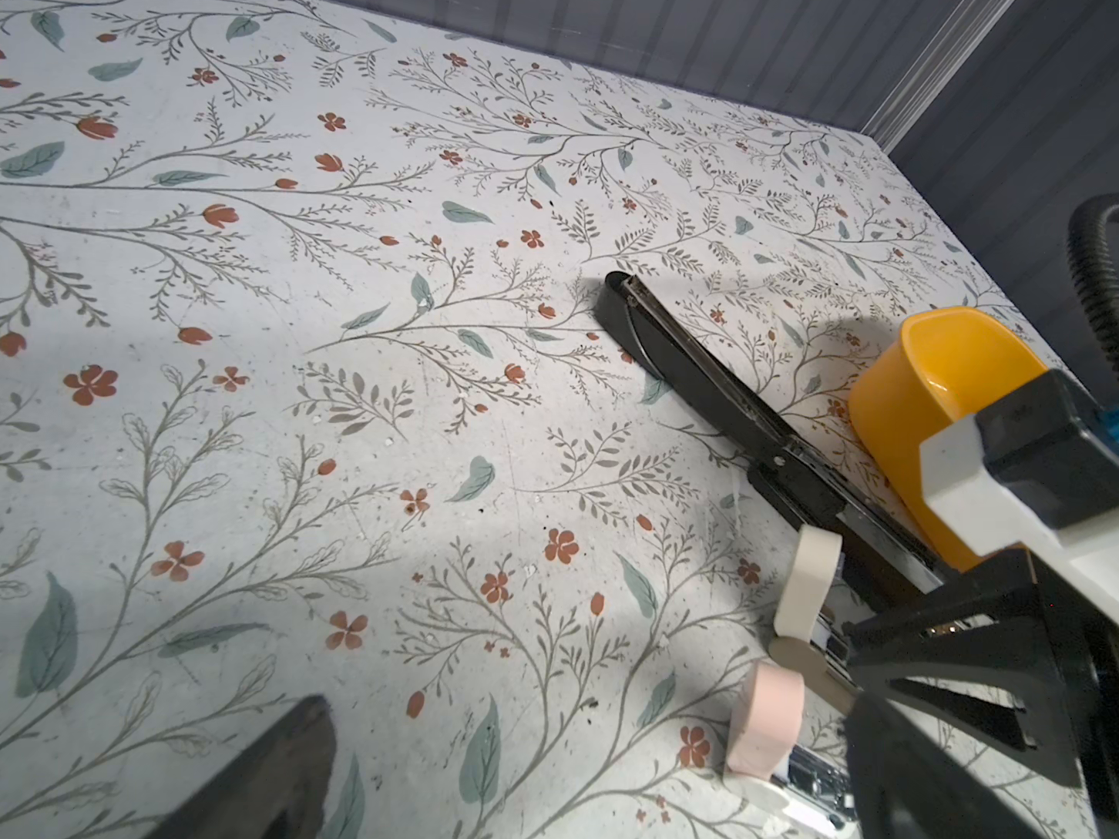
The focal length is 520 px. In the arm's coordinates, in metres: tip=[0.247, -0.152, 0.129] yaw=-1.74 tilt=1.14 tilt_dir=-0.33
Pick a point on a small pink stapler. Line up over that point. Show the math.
Small pink stapler: pixel (775, 764)
Going straight down, the gripper lands at: (469, 783)
Error right in the picture ~ 0.099 m
Error up in the picture ~ 0.005 m
Picture right, in the arm's axes = (cos(yaw), sin(yaw)) = (cos(-1.74), sin(-1.74)) = (-0.168, -0.986)
Picture up, in the arm's axes = (-sin(yaw), cos(yaw)) = (0.986, -0.168)
Move = error right * picture right + error up * picture up = 0.099 * (-0.168, -0.986) + 0.005 * (0.986, -0.168) = (-0.012, -0.098) m
Goal = tip + move = (0.247, -0.152) + (-0.012, -0.098) = (0.235, -0.250) m
Length of the move = sqrt((-0.012)**2 + (-0.098)**2) = 0.099 m
Lined up before moving (within 0.02 m)? 0.099 >= 0.02, so no
